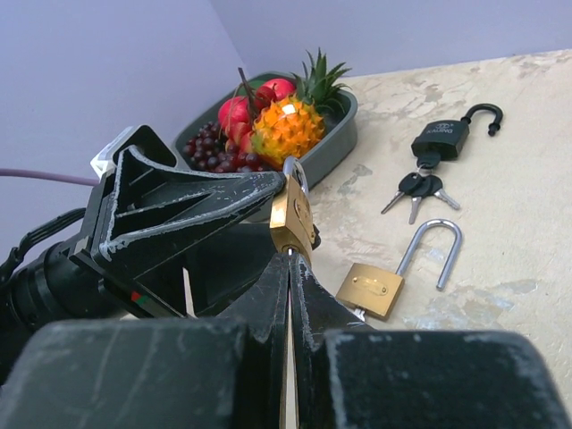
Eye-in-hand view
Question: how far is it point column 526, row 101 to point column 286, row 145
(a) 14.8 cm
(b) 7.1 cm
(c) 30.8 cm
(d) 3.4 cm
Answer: (c)

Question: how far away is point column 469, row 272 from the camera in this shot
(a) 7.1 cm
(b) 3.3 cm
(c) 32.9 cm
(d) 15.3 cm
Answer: (c)

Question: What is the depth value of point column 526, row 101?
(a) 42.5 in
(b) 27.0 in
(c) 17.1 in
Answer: (c)

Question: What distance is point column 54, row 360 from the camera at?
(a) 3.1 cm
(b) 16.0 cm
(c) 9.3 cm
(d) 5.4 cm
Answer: (a)

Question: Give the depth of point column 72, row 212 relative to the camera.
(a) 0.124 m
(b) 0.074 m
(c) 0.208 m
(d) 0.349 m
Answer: (c)

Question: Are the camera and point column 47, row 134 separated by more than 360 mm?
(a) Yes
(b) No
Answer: (a)

